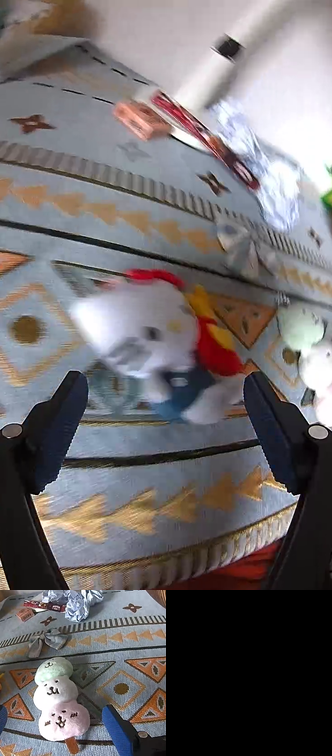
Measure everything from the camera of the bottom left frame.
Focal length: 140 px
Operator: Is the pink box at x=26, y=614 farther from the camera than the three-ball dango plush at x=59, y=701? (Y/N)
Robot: Y
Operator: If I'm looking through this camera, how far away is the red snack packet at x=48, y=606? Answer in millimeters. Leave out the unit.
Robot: 295
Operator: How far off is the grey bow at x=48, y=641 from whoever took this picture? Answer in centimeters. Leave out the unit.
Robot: 23.5
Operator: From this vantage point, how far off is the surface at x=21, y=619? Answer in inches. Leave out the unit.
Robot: 12.9
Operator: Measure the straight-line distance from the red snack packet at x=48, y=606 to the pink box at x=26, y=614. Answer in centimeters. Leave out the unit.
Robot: 8.0
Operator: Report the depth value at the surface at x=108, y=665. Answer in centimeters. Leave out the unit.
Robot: 18.8
